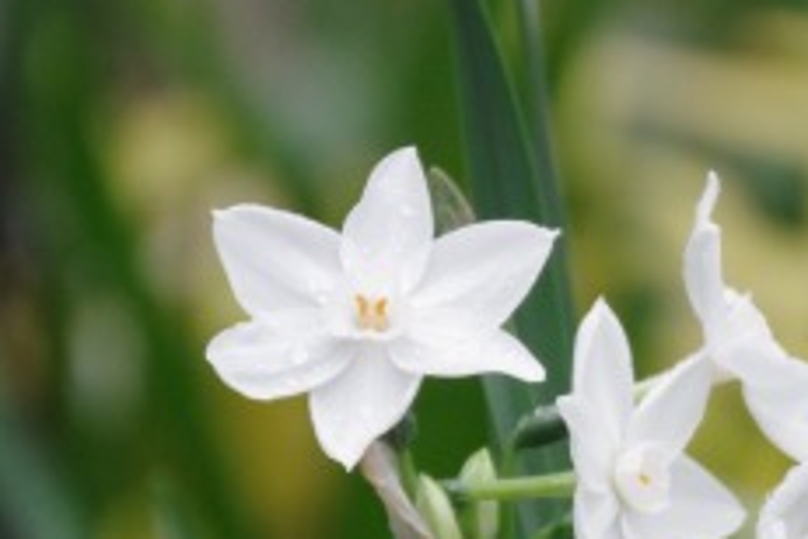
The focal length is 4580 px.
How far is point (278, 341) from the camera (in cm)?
43.2
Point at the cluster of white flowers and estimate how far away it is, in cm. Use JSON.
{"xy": [606, 414], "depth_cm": 42.5}
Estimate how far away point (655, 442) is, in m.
0.431
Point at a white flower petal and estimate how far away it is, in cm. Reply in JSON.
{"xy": [704, 260], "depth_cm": 43.4}
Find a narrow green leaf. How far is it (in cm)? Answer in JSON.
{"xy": [508, 201], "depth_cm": 48.6}
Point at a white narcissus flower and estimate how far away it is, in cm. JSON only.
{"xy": [372, 306], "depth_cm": 43.2}
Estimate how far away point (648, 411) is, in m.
0.431
